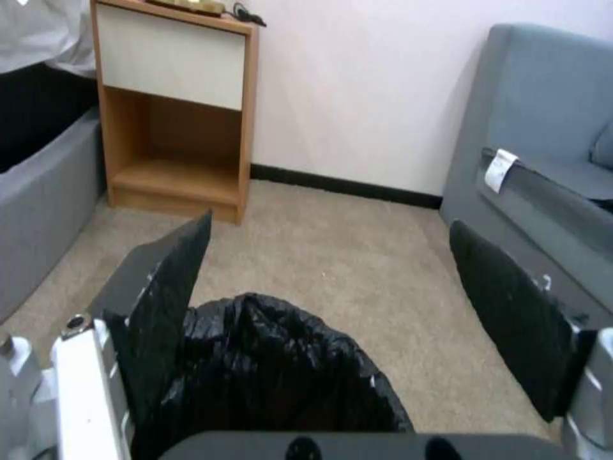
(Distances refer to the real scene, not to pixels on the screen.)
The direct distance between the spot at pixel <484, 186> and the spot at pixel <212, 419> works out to 101.1 cm.
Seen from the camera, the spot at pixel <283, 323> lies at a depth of 31.3 cm.
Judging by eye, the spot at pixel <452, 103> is 122.1 cm from the camera.
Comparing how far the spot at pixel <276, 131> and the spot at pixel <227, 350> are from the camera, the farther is the spot at pixel <276, 131>.
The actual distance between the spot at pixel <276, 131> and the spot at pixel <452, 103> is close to 69.5 cm.
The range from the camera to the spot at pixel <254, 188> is 119.3 cm.
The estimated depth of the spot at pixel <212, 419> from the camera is 30.8 cm.
